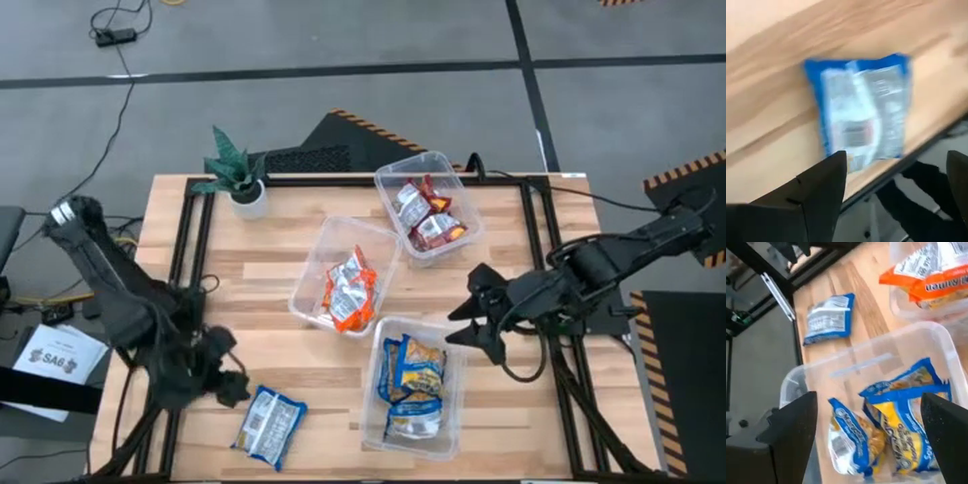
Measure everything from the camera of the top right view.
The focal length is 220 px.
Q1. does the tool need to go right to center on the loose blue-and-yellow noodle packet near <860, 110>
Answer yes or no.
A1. no

